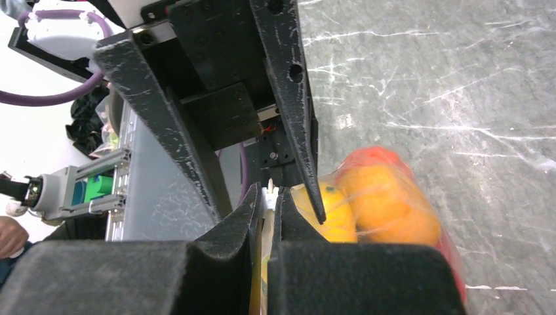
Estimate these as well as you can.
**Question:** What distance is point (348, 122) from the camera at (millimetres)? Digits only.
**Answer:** 407

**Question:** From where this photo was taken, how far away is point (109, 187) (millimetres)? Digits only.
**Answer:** 771

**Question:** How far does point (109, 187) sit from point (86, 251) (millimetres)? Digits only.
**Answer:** 870

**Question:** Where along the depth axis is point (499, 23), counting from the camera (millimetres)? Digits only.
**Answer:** 328

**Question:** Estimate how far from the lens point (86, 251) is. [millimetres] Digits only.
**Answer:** 33

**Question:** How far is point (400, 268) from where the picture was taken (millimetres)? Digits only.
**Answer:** 31

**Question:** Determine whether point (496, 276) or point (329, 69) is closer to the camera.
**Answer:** point (496, 276)

